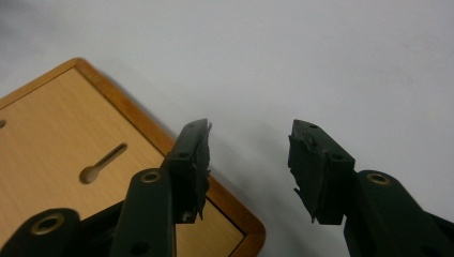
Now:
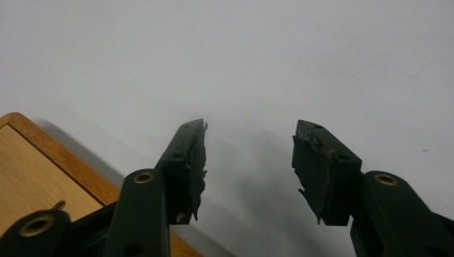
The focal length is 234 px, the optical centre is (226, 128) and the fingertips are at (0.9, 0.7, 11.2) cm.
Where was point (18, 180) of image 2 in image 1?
[85, 119]
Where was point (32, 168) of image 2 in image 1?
[97, 110]
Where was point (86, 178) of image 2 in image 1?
[146, 127]
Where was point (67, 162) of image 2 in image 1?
[128, 110]
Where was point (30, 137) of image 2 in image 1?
[95, 82]
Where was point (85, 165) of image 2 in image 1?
[145, 115]
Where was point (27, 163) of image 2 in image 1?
[92, 104]
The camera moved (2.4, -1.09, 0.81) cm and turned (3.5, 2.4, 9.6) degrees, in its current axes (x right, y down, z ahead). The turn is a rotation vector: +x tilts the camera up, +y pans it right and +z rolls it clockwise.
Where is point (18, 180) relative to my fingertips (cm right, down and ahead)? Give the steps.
Match in image 1: (85, 119)
Lens distortion: small
Without the rotation = (85, 119) rotated by (-3.5, -2.4, -9.6) degrees = (73, 158)
Parallax in x = 73 − 18 = 55 px
Pixels from centre = 73 − 226 = -153 px
Depth = (focal length × move right − pixels from centre × move ahead) ÷ parallax = (234 × 2.4 − (-153) × 0.81) ÷ 55 = (561.6 − (-123.93)) ÷ 55 = 685.53 ÷ 55 = 12.5 cm
Right of the camera = (x − centre x) × depth ÷ focal length = (18 − 226) × 12.5 ÷ 234 = -11.1 cm
Down from the camera = (y − centre y) × depth ÷ focal length = (180 − 128) × 12.5 ÷ 234 = 2.8 cm
From the fingertips = (right, down, depth) − fingertips = (-11.1, 2.8, 12.5) − (0.9, 0.7, 11.2) = (-12.0, 2.1, 1.3) cm
Would closing now pinch that exact spot? no
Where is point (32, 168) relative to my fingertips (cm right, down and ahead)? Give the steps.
Match in image 1: (97, 110)
Lens distortion: small
Without the rotation = (97, 110) rotated by (-3.5, -2.4, -9.6) degrees = (84, 147)
Parallax in x = 84 − 32 = 52 px
Pixels from centre = 84 − 226 = -142 px
Depth = (focal length × move right − pixels from centre × move ahead) ÷ parallax = (234 × 2.4 − (-142) × 0.81) ÷ 52 = (561.6 − (-115.02)) ÷ 52 = 676.62 ÷ 52 = 13.0 cm
Right of the camera = (x − centre x) × depth ÷ focal length = (32 − 226) × 13.0 ÷ 234 = -10.8 cm
Down from the camera = (y − centre y) × depth ÷ focal length = (168 − 128) × 13.0 ÷ 234 = 2.2 cm
From the fingertips = (right, down, depth) − fingertips = (-10.8, 2.2, 13.0) − (0.9, 0.7, 11.2) = (-11.7, 1.5, 1.8) cm
Would closing now pinch that exact spot? no
